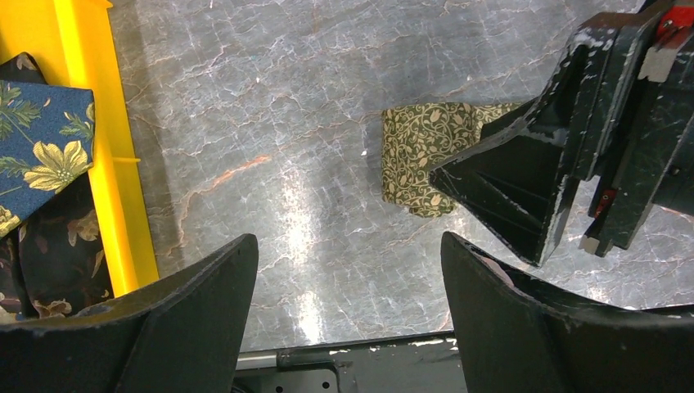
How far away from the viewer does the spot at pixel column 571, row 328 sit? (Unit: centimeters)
6.0 cm.
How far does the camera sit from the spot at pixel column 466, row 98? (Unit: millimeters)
292 mm.
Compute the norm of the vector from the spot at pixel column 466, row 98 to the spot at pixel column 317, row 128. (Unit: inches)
5.0 in.
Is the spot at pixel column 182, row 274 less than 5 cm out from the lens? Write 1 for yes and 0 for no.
0
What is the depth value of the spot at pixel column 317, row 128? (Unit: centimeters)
29.4 cm.
